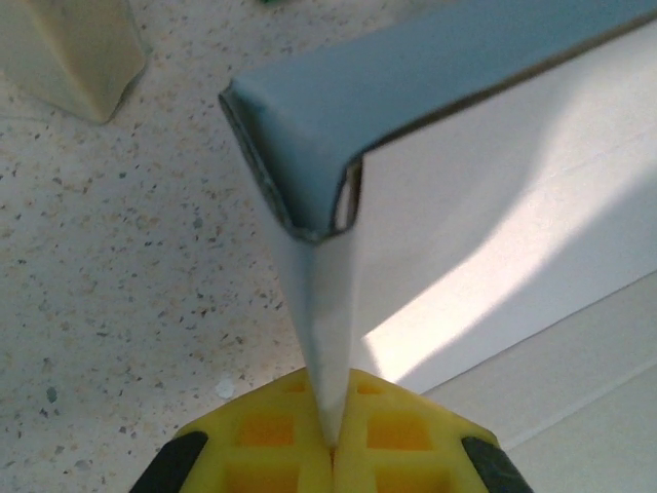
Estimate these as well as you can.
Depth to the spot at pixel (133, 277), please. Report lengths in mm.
The camera is 165 mm from the spot at pixel (133, 277).
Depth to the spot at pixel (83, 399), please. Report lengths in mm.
The camera is 151 mm from the spot at pixel (83, 399).
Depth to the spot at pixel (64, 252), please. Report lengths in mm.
The camera is 162 mm from the spot at pixel (64, 252).
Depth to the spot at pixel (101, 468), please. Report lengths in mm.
The camera is 147 mm from the spot at pixel (101, 468).
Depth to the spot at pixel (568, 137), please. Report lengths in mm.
The camera is 86 mm from the spot at pixel (568, 137).
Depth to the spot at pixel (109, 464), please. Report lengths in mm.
The camera is 148 mm from the spot at pixel (109, 464).
